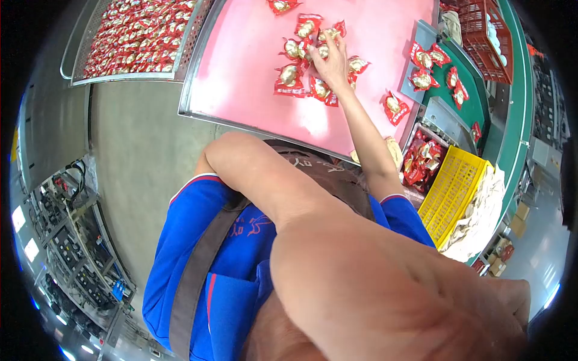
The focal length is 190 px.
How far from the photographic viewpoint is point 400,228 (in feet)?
0.70

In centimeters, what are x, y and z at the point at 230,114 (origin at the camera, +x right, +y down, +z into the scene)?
(-20.9, -23.4, 56.3)

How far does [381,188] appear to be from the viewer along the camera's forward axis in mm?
338

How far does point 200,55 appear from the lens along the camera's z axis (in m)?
0.46

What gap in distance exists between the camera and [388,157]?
1.147 feet

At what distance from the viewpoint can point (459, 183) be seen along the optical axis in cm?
54.7

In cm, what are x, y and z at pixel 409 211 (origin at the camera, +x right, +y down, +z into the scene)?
(19.0, 4.5, 25.6)

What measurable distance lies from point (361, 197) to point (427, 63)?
60.7cm

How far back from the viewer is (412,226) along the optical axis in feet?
0.73

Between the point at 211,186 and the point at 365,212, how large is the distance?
193mm

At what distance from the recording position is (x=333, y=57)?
34.4 cm

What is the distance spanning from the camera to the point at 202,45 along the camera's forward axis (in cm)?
44.7

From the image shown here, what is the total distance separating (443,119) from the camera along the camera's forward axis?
0.50 meters

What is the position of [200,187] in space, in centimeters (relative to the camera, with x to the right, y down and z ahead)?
(-11.7, 0.4, 21.4)
